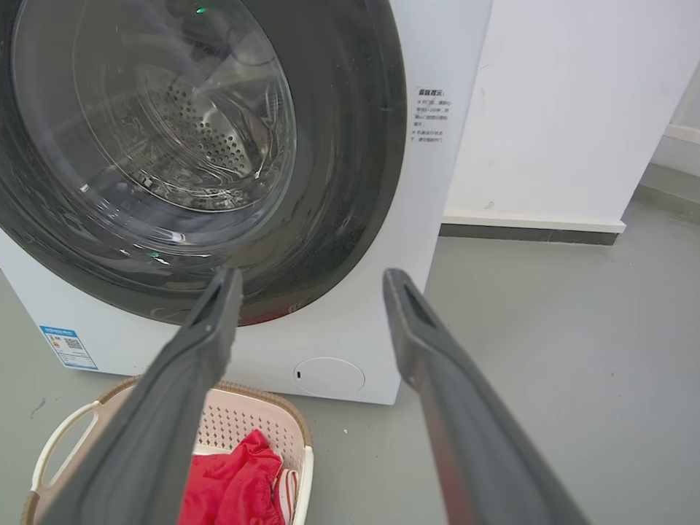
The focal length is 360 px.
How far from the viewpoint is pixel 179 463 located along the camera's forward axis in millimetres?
67

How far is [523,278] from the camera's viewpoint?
3.222 feet

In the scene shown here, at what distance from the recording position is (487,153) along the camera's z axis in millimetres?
984

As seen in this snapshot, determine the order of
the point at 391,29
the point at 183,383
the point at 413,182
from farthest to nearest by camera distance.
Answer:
the point at 413,182
the point at 391,29
the point at 183,383

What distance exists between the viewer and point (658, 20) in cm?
78.5

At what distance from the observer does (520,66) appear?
0.853 metres

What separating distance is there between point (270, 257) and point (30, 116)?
1.002ft

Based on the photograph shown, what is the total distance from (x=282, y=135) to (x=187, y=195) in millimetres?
169

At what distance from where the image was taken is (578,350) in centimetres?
79.7

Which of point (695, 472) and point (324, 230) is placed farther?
point (695, 472)

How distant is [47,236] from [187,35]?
299 millimetres

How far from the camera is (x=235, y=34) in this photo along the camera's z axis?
1.053 feet

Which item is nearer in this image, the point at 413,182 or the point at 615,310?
the point at 413,182

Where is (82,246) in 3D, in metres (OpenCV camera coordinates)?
(-0.338, -0.020, 0.416)

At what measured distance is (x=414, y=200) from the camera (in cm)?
38.5

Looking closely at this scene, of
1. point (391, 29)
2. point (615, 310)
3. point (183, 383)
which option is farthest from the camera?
point (615, 310)

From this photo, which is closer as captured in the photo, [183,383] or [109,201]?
[183,383]

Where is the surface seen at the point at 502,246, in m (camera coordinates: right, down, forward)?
(0.432, -0.047, 1.099)

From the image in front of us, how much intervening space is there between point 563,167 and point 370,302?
798 mm

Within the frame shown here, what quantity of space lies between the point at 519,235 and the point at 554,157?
242mm

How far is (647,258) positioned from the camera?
1.071 meters

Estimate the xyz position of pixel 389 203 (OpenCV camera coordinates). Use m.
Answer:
(0.034, -0.055, 0.335)

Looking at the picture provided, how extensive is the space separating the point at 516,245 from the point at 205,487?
997mm
